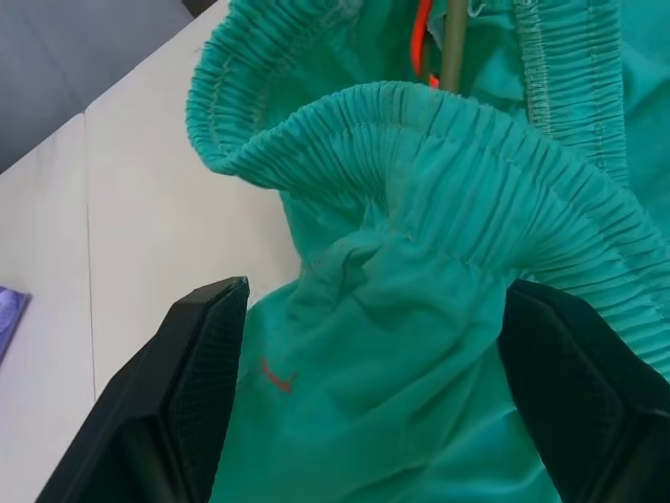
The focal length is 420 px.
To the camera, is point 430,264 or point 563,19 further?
point 563,19

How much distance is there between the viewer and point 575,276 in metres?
0.086

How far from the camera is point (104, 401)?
0.061 metres

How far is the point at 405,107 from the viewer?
0.079 m

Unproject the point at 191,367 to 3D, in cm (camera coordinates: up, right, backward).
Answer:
(-1.8, -2.3, -6.6)

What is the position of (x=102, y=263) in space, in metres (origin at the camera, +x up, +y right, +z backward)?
(-0.008, -0.176, -0.305)

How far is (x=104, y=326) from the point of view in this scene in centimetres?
27.1

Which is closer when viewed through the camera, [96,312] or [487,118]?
[487,118]

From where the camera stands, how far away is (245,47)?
0.117 metres

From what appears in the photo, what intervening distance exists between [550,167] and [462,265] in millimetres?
24

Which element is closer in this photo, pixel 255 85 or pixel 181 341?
pixel 181 341

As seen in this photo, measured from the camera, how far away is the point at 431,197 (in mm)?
77

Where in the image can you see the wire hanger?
(452, 53)

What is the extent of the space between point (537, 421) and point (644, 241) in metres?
0.044

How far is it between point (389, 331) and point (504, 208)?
0.033m

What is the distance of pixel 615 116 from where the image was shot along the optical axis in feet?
0.343

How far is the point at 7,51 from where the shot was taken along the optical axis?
0.562 m

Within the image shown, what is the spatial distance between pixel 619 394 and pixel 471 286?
0.029 meters
